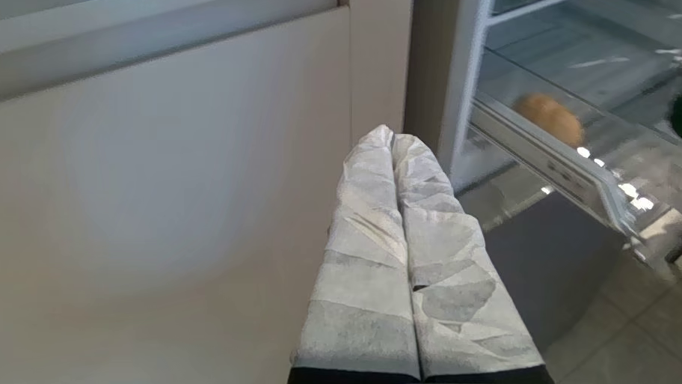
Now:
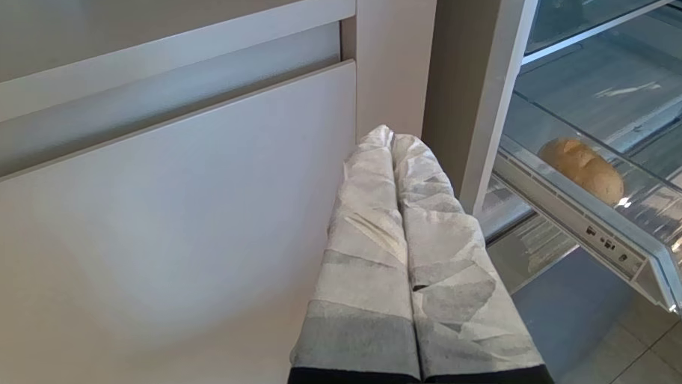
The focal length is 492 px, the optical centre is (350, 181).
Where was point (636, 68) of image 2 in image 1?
[606, 44]
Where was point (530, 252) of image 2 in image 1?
[506, 198]
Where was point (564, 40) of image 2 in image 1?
[527, 5]
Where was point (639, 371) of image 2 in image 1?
[622, 341]
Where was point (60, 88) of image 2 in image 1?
[122, 11]
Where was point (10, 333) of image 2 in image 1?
[70, 220]
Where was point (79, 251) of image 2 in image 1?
[127, 152]
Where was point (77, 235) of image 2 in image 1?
[126, 137]
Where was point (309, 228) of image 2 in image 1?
[309, 158]
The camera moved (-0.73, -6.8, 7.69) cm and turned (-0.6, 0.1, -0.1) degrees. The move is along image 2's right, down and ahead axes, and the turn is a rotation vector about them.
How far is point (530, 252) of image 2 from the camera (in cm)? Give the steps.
Same point in image 1: (506, 198)
Lens distortion: small
Corrected for the turn = (506, 198) rotated by (0.6, -0.1, 0.1) degrees = (505, 193)
Disparity in y = 193 - 252 = -59 px
Pixels from centre = 193 - 181 = 12 px
Depth = (focal length * move down - pixels from centre * move ahead) / disparity = (492 * (-6.8) - 12 * 7.69) / (-59) = (-3345.6 - 92.28) / (-59) = -3437.88 / (-59) = 58.3 cm
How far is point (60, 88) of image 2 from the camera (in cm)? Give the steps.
Same point in image 1: (122, 11)
Lens distortion: small
Corrected for the turn = (122, 11) rotated by (0.6, -0.1, 0.1) degrees = (120, 5)
Disparity in y = 5 - 88 = -83 px
Pixels from centre = 5 - 181 = -176 px
Depth = (focal length * move down - pixels from centre * move ahead) / disparity = (492 * (-6.8) - (-176) * 7.69) / (-83) = (-3345.6 - (-1353.44)) / (-83) = -1992.16 / (-83) = 24.0 cm
